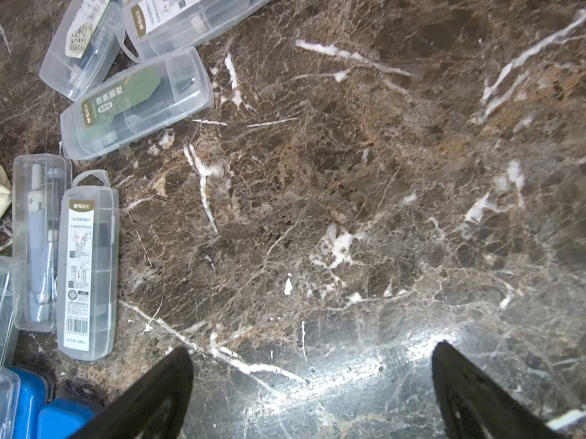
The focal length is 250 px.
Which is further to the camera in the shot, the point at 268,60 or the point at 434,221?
the point at 268,60

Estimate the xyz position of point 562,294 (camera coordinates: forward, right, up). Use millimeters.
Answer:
(136, 162, -42)

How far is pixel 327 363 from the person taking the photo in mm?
173

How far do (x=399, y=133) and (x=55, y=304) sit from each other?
30.2 centimetres

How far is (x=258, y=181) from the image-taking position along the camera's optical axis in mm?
187

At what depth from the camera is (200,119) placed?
0.199 m

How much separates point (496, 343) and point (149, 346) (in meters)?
0.255

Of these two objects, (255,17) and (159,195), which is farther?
(159,195)

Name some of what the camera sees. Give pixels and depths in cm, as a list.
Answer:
- brown marbled tabletop (379, 190): 16.3 cm

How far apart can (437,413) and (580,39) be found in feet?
0.762

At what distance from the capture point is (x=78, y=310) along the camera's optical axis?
207 mm

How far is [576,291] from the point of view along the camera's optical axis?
0.439 ft

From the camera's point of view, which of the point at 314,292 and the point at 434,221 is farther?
the point at 314,292

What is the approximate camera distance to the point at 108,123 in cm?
20.0

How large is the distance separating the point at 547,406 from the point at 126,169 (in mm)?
338

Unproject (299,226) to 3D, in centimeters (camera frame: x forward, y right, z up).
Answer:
(17.8, 0.5, -0.5)

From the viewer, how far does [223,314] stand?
0.636 ft

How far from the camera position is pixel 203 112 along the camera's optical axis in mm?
198
